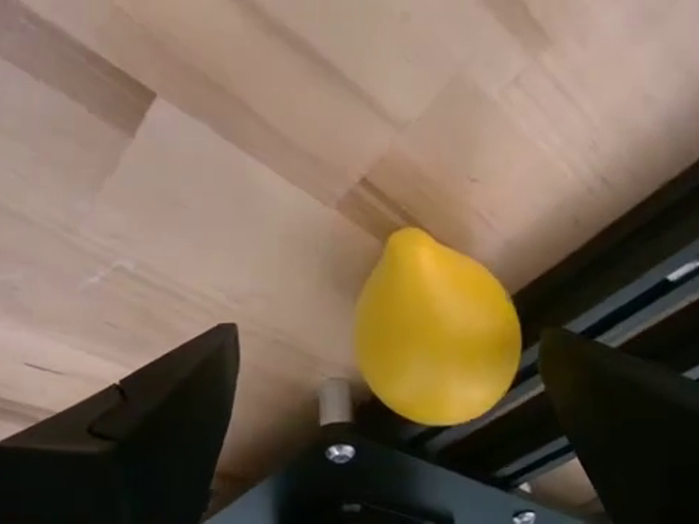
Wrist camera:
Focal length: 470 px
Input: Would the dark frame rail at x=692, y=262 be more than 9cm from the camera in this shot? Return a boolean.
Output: True
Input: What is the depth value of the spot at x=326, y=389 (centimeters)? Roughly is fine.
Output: 17cm
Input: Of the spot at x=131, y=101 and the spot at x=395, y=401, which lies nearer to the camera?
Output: The spot at x=131, y=101
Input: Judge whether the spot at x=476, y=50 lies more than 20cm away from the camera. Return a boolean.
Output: False
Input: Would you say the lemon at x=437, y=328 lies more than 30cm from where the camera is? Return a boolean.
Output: False
